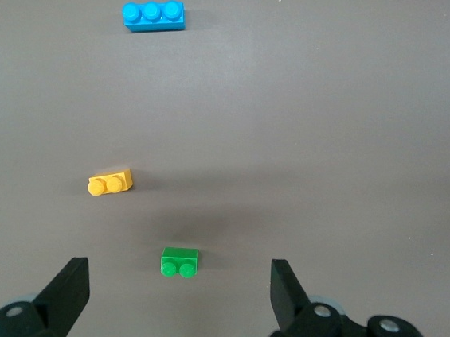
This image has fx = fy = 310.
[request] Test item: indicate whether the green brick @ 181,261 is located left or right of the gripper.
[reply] left
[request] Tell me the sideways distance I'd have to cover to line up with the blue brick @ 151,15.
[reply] 6.6 centimeters left
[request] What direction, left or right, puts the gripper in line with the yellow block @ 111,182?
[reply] left
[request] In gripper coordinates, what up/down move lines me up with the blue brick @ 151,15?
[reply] 24.2 centimeters up
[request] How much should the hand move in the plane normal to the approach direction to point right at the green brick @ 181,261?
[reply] 2.4 centimeters left, 16.3 centimeters down
